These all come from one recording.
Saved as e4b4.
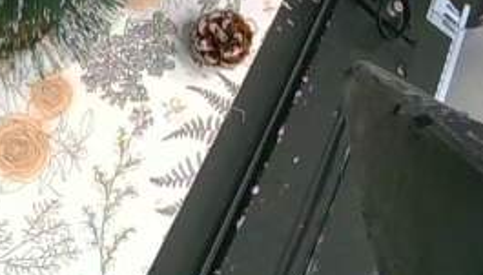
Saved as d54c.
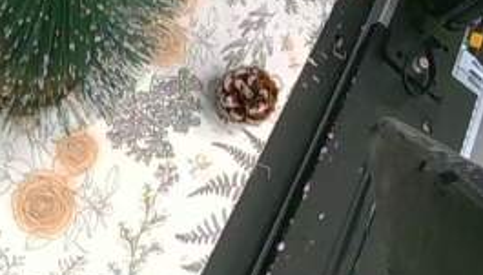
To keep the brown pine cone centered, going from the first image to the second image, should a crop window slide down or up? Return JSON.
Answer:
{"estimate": "down"}
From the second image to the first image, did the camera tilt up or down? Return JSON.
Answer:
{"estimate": "down"}
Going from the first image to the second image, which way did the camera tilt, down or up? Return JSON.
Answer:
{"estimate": "up"}
